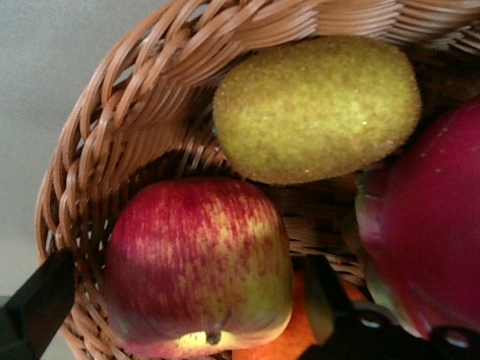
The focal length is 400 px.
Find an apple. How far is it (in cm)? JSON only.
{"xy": [199, 272], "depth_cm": 12.4}
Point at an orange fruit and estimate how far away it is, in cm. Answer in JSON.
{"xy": [279, 353], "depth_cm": 15.3}
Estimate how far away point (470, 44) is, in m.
0.136
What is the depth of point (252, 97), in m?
0.117
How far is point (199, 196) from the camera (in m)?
0.139
